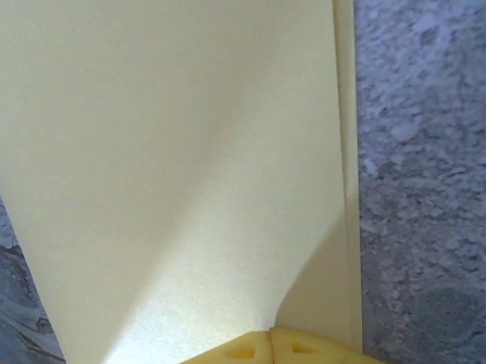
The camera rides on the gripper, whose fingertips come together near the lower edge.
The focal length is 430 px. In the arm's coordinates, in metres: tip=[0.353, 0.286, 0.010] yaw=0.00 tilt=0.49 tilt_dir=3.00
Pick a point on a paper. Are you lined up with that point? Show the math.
Paper: pixel (162, 145)
Where the gripper would land: (277, 349)
Gap right in the image ≈ -0.025 m
Gap up in the image ≈ 0.044 m
Image right, in the arm's axes = (cos(yaw), sin(yaw)) = (cos(0.00), sin(0.00)) = (1.000, 0.000)
Image up, in the arm's axes = (-sin(yaw), cos(yaw)) = (0.000, 1.000)
Move = gap right * image right + gap up * image up = -0.025 * (1.000, 0.000) + 0.044 * (0.000, 1.000) = (-0.025, 0.044) m
Goal = tip + move = (0.353, 0.286) + (-0.025, 0.044) = (0.328, 0.330) m
Length of the move = sqrt((-0.025)^2 + 0.044^2) = 0.051 m
Lined up (within 0.02 m)? 0.051 >= 0.02, so no
